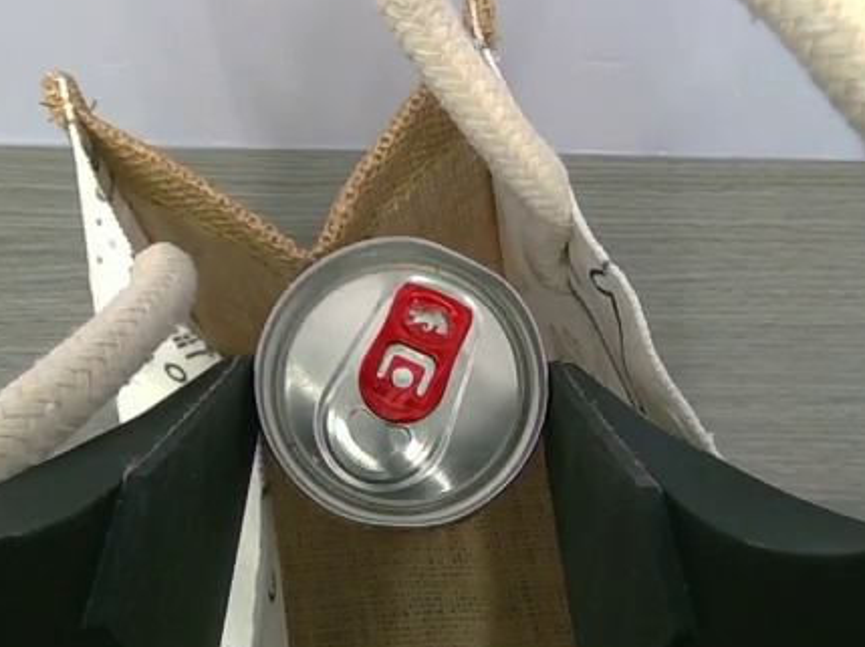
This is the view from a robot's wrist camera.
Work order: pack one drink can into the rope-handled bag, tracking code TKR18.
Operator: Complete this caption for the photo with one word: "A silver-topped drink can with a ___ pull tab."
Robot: Red
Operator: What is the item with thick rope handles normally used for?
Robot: Carrying things
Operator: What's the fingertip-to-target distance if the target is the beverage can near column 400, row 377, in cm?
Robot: 1.1 cm
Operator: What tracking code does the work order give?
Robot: The work order gives the tracking code TKR18.
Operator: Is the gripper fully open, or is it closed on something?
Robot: The gripper is closed on something.
